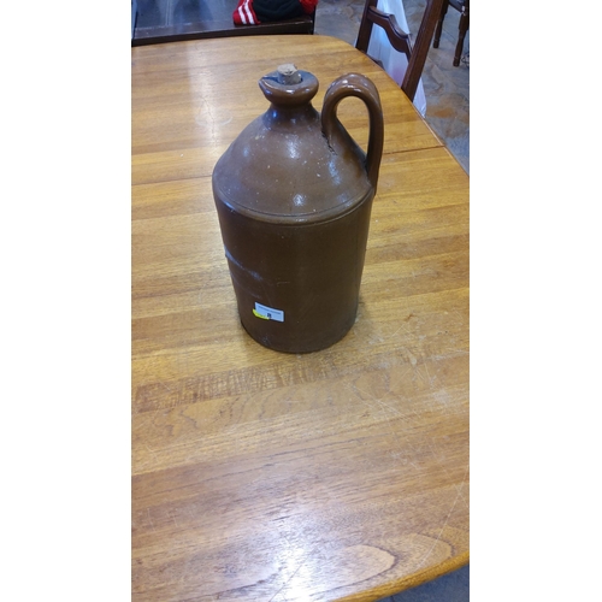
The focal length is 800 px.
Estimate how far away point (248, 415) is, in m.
1.071
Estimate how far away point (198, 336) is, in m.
1.176
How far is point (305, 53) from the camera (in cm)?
184.8
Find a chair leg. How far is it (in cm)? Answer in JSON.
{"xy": [461, 37], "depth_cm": 330.5}
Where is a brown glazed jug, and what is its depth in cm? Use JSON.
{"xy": [299, 212], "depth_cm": 97.0}
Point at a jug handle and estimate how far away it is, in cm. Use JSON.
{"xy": [375, 116], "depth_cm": 99.1}
